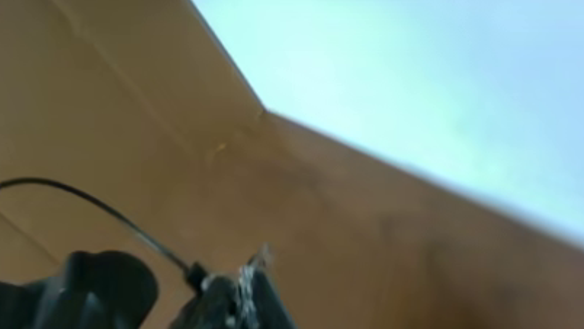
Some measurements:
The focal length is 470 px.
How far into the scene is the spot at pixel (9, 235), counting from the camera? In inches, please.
Depth: 37.7in.
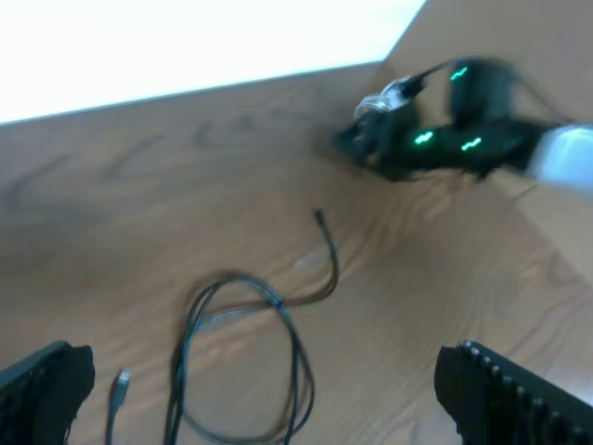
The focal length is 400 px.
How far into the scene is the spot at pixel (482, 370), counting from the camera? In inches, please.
Depth: 3.5in.
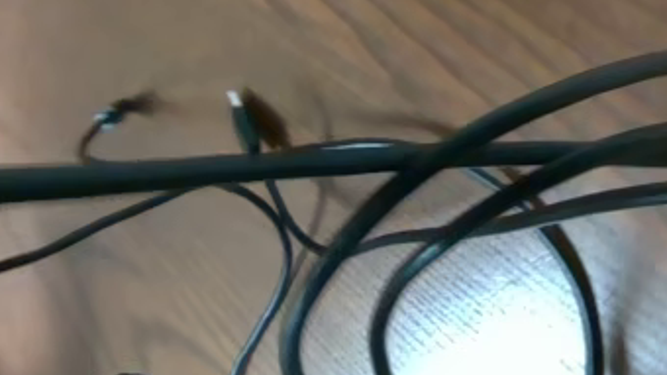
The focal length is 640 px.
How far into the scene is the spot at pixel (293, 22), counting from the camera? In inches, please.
Depth: 12.6in.
